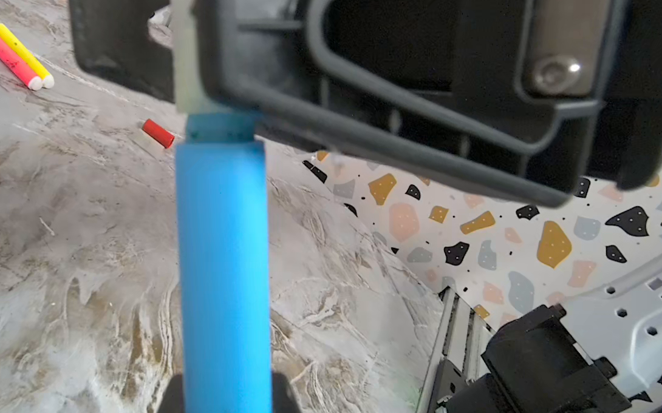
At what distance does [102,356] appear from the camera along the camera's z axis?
0.817ft

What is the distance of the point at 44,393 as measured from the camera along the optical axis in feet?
0.691

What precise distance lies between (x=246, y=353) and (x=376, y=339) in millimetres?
447

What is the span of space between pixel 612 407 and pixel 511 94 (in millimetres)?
381

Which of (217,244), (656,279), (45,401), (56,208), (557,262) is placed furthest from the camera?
(557,262)

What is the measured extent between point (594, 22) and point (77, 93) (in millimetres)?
483

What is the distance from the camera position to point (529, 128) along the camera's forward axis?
85 millimetres

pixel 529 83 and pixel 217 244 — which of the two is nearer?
pixel 217 244

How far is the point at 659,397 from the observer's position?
69.9cm

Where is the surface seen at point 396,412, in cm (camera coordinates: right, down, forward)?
(5.4, 17.9, 43.0)

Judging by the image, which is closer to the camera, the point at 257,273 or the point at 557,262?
the point at 257,273

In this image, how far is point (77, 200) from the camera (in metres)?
0.314

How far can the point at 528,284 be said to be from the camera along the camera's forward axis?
2.394 ft

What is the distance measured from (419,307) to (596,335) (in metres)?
0.261

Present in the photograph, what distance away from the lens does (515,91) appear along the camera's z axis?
0.085 meters

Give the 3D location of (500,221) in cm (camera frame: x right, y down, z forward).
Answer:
(25.0, 1.8, 72.5)

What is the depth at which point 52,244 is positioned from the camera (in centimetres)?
27.1

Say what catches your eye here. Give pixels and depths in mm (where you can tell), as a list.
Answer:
- blue pen [223,290]: 65 mm
- red pen cap [156,133]
